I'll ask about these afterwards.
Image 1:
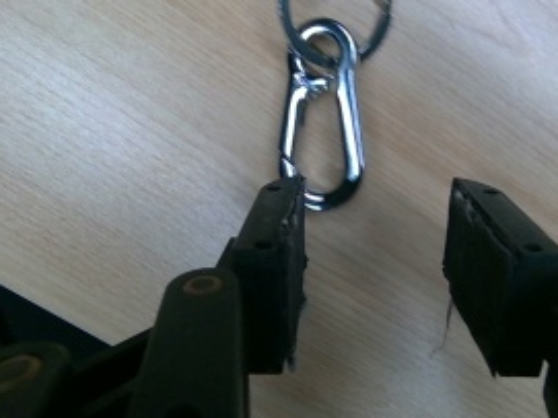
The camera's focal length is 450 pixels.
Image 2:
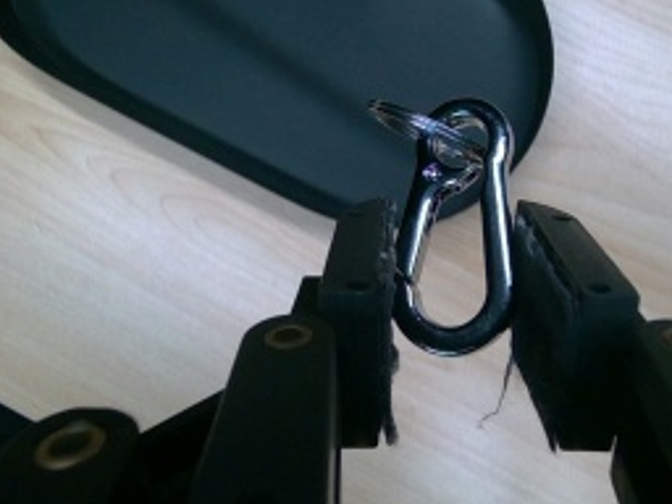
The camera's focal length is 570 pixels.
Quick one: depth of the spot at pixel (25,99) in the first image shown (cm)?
12.5 centimetres

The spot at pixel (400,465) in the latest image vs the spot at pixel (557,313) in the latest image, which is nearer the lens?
the spot at pixel (557,313) in the latest image

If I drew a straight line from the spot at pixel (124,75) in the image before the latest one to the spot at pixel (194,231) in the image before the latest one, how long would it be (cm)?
4.5 centimetres

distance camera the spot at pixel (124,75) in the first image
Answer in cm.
12.2 centimetres

